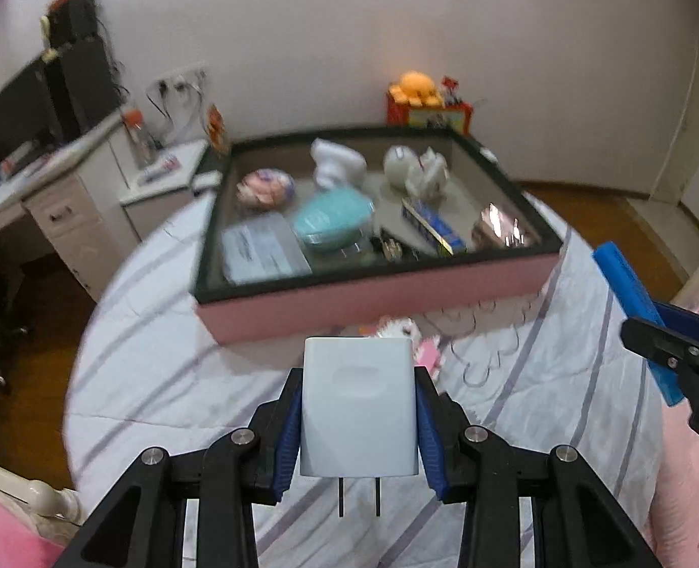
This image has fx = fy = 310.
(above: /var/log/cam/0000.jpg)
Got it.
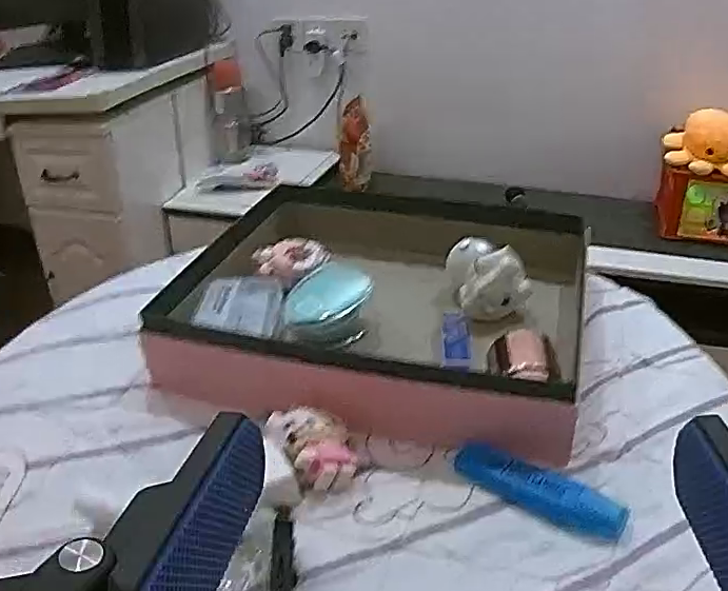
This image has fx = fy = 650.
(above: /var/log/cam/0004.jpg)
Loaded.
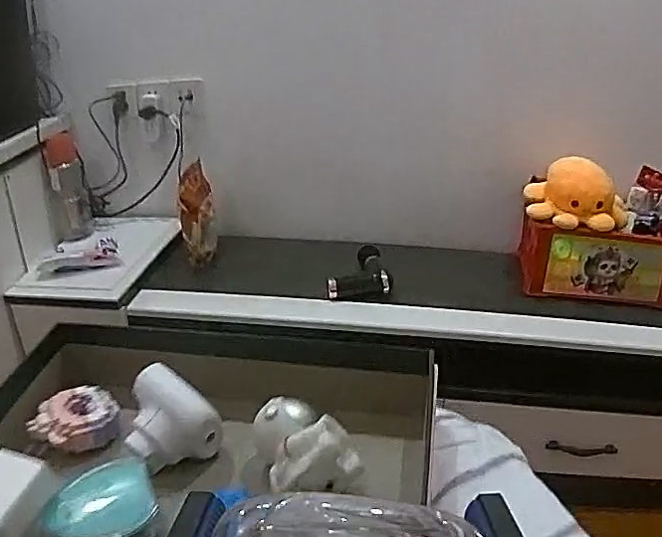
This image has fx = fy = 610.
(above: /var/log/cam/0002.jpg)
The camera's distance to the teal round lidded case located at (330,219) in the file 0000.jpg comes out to 10.1in.
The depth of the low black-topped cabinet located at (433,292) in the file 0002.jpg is 48.2in.
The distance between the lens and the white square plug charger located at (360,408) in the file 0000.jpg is 3.7in.
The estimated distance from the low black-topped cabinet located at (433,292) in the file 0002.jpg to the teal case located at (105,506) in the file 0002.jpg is 38.9in.
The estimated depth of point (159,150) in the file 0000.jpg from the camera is 44.1in.
